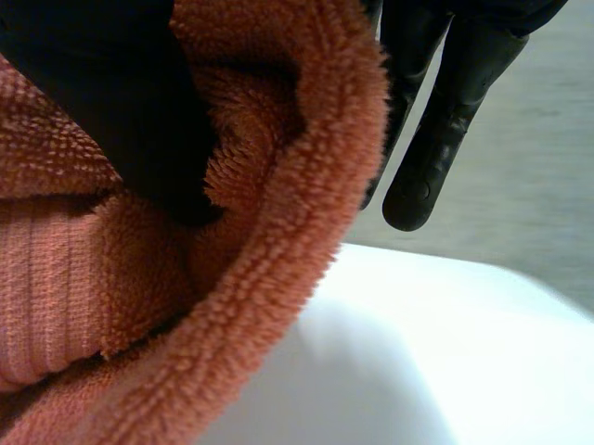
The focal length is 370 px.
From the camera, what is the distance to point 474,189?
0.486 m

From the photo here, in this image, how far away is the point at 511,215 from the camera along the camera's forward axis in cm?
48.5

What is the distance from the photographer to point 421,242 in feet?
1.676

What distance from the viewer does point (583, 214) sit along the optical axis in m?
0.471

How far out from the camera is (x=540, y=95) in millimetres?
449

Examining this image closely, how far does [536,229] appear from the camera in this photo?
19.05 inches

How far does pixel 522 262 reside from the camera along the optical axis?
0.494 m

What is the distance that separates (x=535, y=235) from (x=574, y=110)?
6.41 inches

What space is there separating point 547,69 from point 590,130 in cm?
9.3

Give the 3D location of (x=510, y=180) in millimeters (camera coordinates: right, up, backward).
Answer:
(284, 52, -476)

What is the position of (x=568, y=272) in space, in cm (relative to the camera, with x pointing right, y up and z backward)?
(37.1, -7.1, -48.9)

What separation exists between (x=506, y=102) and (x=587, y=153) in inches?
4.71

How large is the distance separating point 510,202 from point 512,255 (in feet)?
0.242

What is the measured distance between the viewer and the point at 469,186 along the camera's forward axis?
19.14 inches

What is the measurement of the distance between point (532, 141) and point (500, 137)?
3.9 centimetres

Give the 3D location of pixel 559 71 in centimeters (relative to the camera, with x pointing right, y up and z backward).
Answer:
(32.3, 18.0, -44.1)

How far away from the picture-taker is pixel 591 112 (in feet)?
1.459
